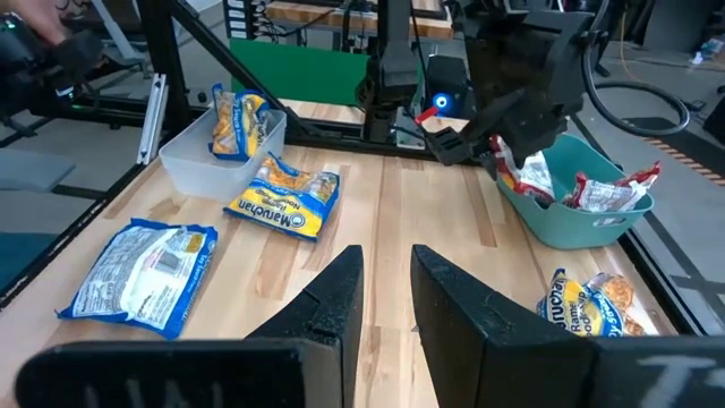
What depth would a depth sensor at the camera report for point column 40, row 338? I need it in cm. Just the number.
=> 34.9
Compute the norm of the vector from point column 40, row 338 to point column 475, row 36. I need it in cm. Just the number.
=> 51.5
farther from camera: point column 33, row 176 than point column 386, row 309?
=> yes
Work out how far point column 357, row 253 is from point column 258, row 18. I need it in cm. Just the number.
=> 178.7
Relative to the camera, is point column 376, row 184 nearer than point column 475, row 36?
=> no
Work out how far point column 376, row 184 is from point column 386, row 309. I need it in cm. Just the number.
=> 23.5
